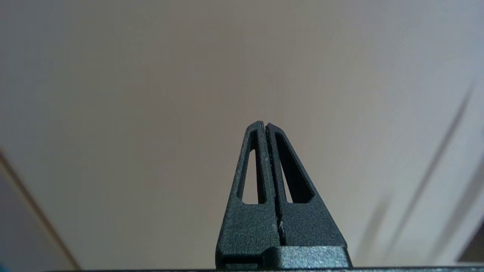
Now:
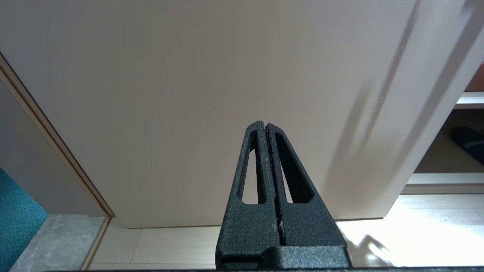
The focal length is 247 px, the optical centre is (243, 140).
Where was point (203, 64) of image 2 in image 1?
[214, 179]
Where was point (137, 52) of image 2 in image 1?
[147, 171]
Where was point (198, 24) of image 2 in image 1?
[209, 146]
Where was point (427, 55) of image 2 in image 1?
[452, 164]
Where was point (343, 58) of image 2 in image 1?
[361, 170]
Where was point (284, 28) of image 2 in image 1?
[297, 146]
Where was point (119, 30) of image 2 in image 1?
[130, 152]
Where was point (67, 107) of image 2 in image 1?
[74, 217]
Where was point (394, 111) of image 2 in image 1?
[420, 213]
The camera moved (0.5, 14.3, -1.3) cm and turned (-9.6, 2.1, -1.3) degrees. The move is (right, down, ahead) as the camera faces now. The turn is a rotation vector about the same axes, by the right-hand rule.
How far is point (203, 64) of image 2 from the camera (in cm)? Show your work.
Match in image 1: (214, 179)
Lens distortion: small
Without the rotation = (214, 179) rotated by (9.6, -2.1, 1.3) degrees = (205, 137)
Parallax in y = 137 - 64 = 73 px
Pixels from centre = 137 - 140 = -3 px
Depth = (focal length * move down - pixels from centre * move ahead) / parallax = (247 * 14.3 - (-3) * (-1.3)) / 73 = (3532.1 - 3.9) / 73 = 3528.2 / 73 = 48.3 cm
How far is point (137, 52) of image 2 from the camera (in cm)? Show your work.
Match in image 1: (147, 171)
Lens distortion: small
Without the rotation = (147, 171) rotated by (9.6, -2.1, 1.3) degrees = (137, 127)
Parallax in y = 127 - 52 = 75 px
Pixels from centre = 127 - 140 = -13 px
Depth = (focal length * move down - pixels from centre * move ahead) / parallax = (247 * 14.3 - (-13) * (-1.3)) / 75 = (3532.1 - 16.9) / 75 = 3515.2 / 75 = 46.9 cm
